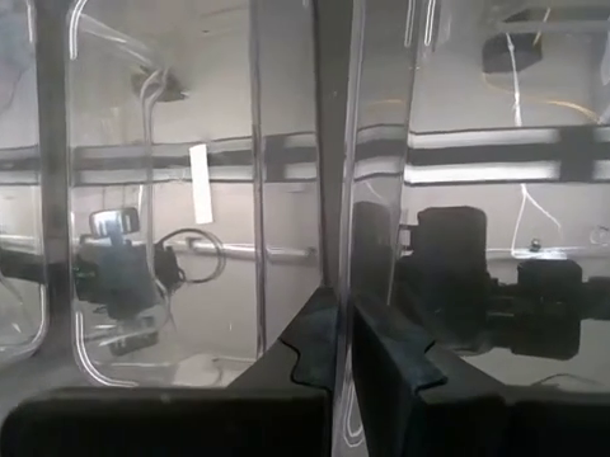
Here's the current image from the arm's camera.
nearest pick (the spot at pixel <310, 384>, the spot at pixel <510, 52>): spot at pixel <310, 384>
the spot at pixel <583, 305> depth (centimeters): 15
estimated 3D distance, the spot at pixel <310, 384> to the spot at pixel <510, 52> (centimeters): 15
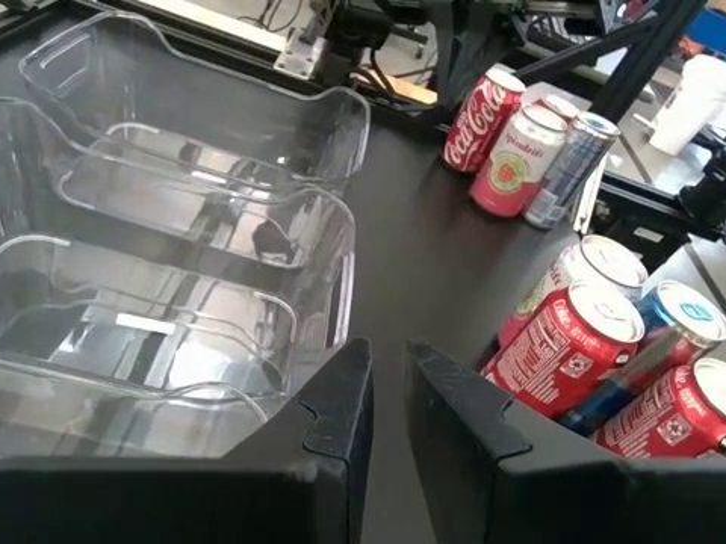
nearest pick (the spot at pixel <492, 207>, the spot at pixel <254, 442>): spot at pixel <254, 442>
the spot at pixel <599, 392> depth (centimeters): 39
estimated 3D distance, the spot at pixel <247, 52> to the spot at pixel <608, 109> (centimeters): 53
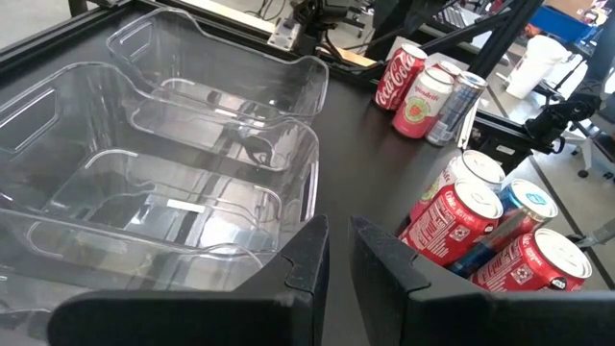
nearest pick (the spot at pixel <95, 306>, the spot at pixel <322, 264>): spot at pixel <95, 306>
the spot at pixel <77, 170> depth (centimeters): 34
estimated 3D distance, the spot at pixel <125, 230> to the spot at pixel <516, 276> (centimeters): 40
